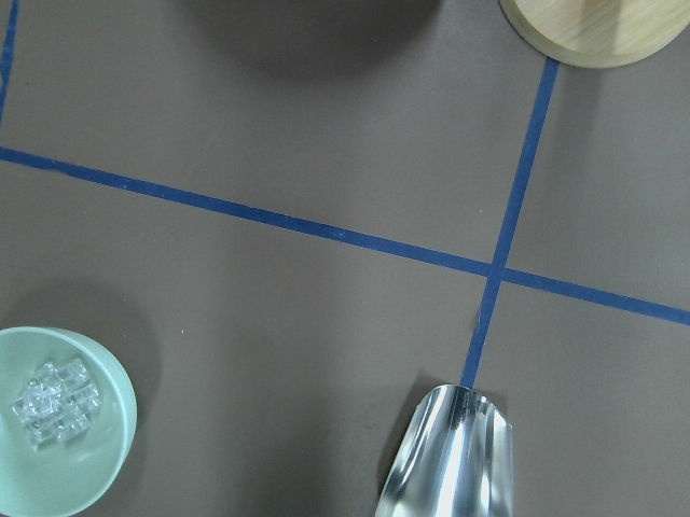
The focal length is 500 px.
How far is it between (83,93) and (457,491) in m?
0.405

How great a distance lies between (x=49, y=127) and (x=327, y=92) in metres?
0.217

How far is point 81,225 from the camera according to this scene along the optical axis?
38.6cm

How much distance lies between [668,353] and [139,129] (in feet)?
1.406

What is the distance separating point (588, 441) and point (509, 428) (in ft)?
0.209

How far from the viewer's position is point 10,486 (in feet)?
1.209

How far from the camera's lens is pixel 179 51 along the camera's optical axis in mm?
374

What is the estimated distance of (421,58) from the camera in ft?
1.194

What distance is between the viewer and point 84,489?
35.7 cm

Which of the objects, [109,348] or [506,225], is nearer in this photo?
[506,225]

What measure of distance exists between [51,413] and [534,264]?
15.02 inches

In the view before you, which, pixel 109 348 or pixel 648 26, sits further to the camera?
pixel 109 348

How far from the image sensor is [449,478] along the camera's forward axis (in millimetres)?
355

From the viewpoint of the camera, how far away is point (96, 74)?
37.9 cm

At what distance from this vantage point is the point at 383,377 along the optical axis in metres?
0.378

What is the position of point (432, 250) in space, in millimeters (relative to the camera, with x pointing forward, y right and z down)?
(371, 64, -5)

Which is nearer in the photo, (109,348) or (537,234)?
(537,234)

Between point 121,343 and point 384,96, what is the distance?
27.7cm

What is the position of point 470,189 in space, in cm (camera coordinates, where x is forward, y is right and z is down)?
(36.7, 9.1, -5.0)

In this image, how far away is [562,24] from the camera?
34.7 cm

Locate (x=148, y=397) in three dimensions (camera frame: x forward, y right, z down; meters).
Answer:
(0.390, -0.155, 0.111)
